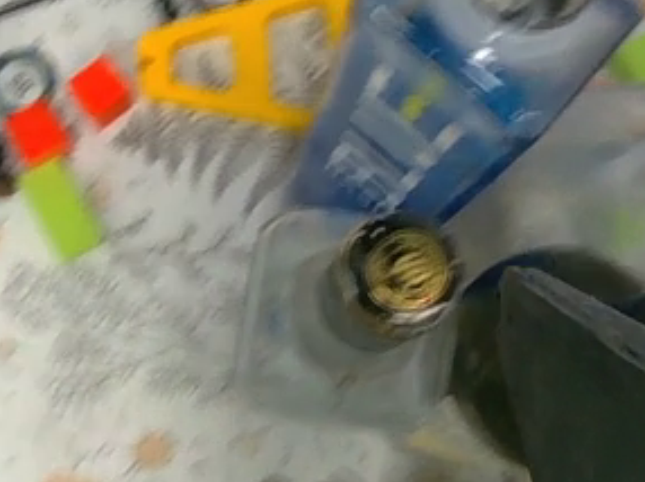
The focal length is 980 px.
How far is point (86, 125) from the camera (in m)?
0.53
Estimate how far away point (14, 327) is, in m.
0.50
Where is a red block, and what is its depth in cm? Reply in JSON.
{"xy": [98, 84], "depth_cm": 50.4}
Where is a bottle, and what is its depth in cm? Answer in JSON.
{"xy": [497, 21], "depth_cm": 23.1}
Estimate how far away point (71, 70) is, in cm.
53.3
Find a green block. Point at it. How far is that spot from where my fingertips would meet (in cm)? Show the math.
Where the fingertips would meet: pixel (218, 288), depth ≈ 14.9 cm
Green block: pixel (50, 190), depth ≈ 50.2 cm
Forward = object depth − fingertip depth = 50.2 − 14.9 = 35.3 cm
Right of the fingertips ≈ -8.8 cm
Down from the fingertips ≈ -0.7 cm
Distance = √(forward² + right² + down²) = √(35.3² + (-8.8)² + (-0.7)²) = 36.4 cm
